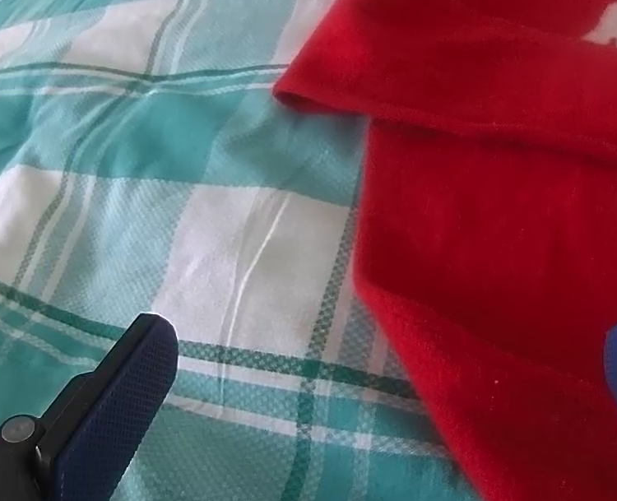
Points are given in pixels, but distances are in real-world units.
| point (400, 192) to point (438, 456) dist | 10.5 cm. |
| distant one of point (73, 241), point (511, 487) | Point (73, 241). |
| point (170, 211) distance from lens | 22.6 cm. |
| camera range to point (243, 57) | 28.2 cm. |
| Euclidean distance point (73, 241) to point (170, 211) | 5.8 cm. |
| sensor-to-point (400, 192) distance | 20.1 cm. |
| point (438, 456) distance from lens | 14.5 cm. |
